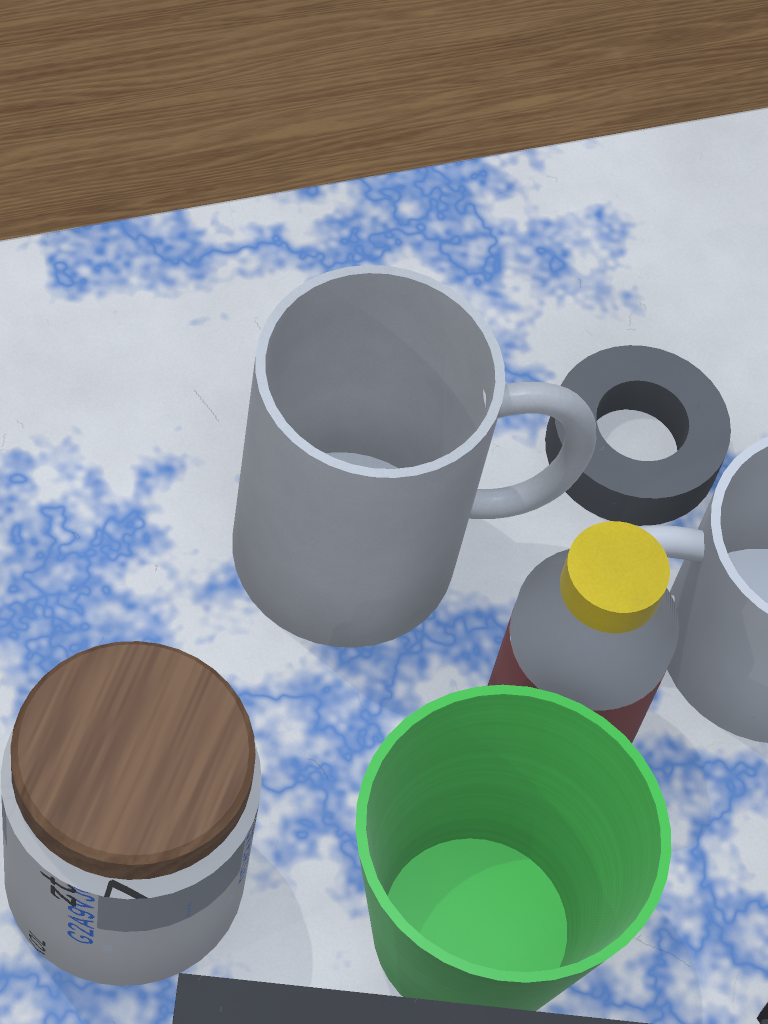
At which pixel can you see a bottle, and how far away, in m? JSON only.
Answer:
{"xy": [595, 625], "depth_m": 0.757}

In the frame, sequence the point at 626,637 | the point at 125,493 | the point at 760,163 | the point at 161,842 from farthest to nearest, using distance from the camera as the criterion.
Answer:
1. the point at 760,163
2. the point at 125,493
3. the point at 626,637
4. the point at 161,842

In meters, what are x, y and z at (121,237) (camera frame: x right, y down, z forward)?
(-0.093, -0.097, 0.925)

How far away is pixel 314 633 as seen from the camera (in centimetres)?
85.0

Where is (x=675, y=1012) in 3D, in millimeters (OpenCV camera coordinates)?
(90, 154, 807)

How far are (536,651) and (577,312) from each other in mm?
195

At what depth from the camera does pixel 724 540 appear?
34.37 inches

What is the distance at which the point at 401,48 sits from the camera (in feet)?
6.49

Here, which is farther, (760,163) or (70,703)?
(760,163)

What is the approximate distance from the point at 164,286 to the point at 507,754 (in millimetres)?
230

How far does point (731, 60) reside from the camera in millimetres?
2010

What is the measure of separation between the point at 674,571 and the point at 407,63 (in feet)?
3.77

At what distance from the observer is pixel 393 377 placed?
0.84 m

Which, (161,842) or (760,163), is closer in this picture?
(161,842)

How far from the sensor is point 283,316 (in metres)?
0.79

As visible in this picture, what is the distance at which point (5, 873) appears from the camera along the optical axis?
0.78m

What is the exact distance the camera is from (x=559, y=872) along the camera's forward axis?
0.81 metres

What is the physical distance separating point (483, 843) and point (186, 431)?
0.18m
